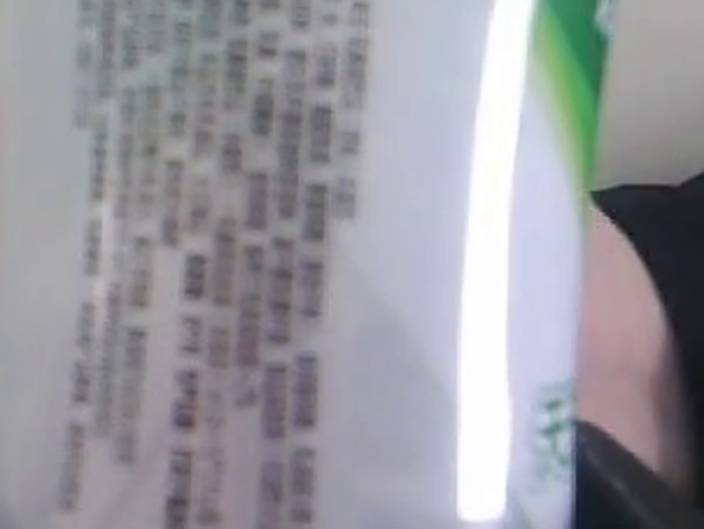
true distance the spot at pixel <45, 164> to the spot at pixel <660, 1>: 31.8 cm
measured depth of the spot at pixel <241, 215>: 7.9 cm
the spot at pixel <208, 495> distance from the spot at pixel <437, 341>: 1.9 cm
viewer distance to the spot at pixel <59, 245>: 8.2 cm
